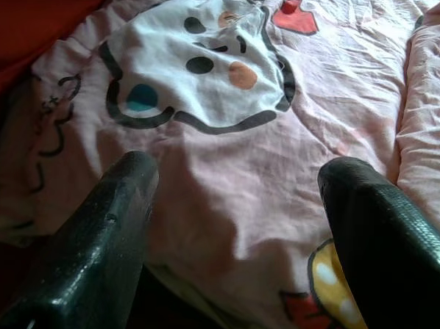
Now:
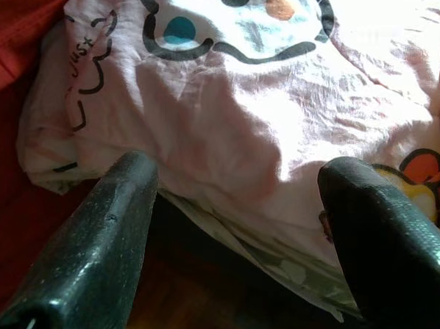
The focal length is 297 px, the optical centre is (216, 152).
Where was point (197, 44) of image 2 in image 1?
[158, 112]
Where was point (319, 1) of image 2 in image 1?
[282, 68]
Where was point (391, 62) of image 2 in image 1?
[350, 131]
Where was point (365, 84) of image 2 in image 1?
[324, 154]
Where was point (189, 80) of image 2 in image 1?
[149, 149]
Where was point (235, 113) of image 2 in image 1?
[193, 186]
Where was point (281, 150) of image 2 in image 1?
[238, 226]
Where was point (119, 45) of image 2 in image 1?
[81, 110]
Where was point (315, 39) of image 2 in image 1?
[276, 107]
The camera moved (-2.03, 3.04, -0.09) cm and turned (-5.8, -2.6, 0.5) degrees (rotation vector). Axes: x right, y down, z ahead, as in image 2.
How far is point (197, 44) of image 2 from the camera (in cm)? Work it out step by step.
In image 1: (158, 112)
Lens distortion: small
Corrected for the turn = (158, 112) rotated by (5.8, 2.6, -0.5) degrees = (170, 82)
Disparity in y = 82 - 44 = 38 px
Pixels from centre = 82 - 152 = -70 px
Depth = (focal length · move down - pixels from centre · move ahead) / disparity = (297 · 3.04 - (-70) · (-0.09)) / 38 = (902.88 - 6.3) / 38 = 896.58 / 38 = 23.6 cm
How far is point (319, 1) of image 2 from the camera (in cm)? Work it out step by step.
In image 1: (282, 68)
Lens distortion: small
Corrected for the turn = (282, 68) rotated by (5.8, 2.6, -0.5) degrees = (298, 33)
Disparity in y = 33 - 1 = 32 px
Pixels from centre = 33 - 152 = -119 px
Depth = (focal length · move down - pixels from centre · move ahead) / disparity = (297 · 3.04 - (-119) · (-0.09)) / 32 = (902.88 - 10.71) / 32 = 892.17 / 32 = 27.9 cm
